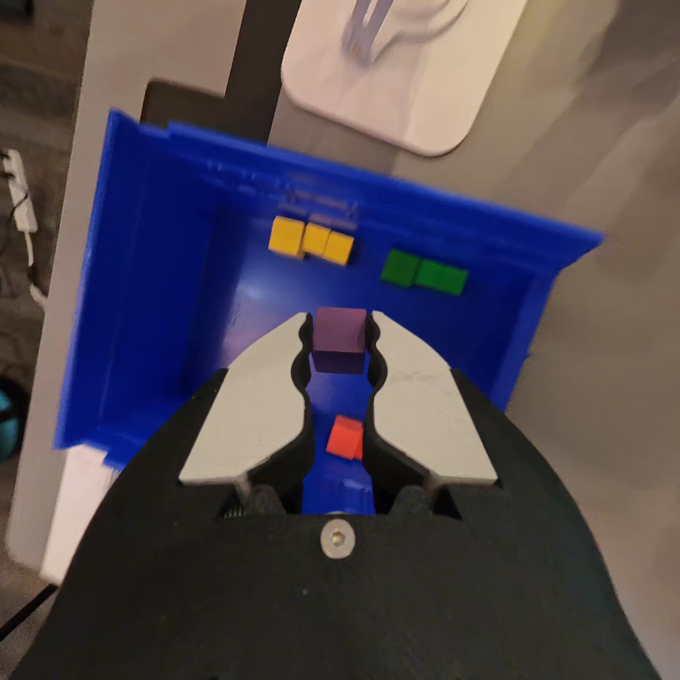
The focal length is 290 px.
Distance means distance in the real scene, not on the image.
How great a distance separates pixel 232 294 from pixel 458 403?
0.790ft

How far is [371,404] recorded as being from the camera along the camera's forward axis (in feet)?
0.26

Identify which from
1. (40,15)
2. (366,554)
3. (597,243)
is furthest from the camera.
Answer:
(40,15)

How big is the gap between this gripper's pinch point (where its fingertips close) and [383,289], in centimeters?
12.7

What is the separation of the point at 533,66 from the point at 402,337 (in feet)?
0.93

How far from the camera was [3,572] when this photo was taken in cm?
129.7

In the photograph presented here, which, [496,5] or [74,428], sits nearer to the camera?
[74,428]

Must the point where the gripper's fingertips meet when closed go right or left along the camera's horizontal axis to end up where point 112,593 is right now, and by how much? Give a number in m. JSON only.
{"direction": "left", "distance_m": 0.036}

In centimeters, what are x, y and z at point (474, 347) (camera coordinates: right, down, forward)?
(12.0, 0.6, 25.5)

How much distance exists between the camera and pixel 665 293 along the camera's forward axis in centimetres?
23.9

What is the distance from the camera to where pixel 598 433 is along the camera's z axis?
0.26 meters

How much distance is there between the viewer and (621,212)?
0.772 feet

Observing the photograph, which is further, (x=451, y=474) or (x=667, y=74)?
(x=667, y=74)

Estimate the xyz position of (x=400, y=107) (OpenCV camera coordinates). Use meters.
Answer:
(0.050, -0.194, 0.238)

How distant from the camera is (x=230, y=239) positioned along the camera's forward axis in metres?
0.27

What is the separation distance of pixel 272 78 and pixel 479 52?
17.1 centimetres

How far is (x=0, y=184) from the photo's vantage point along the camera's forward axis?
44.58 inches

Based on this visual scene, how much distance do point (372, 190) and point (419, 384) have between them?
0.12 meters

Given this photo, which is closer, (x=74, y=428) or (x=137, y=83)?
(x=74, y=428)

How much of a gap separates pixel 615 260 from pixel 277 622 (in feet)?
1.08

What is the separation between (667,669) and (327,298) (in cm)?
47.7

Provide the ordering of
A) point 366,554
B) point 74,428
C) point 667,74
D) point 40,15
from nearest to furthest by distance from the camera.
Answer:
point 366,554, point 74,428, point 667,74, point 40,15

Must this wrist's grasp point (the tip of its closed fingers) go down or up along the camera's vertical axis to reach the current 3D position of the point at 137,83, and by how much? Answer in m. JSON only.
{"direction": "up", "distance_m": 0.222}

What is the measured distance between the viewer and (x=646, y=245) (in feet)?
0.78

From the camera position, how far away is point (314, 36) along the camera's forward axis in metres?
0.24

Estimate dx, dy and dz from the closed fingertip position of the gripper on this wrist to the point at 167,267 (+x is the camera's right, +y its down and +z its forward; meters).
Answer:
(-0.139, -0.048, 0.087)

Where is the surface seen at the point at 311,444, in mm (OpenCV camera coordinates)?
(-8, 27, 75)
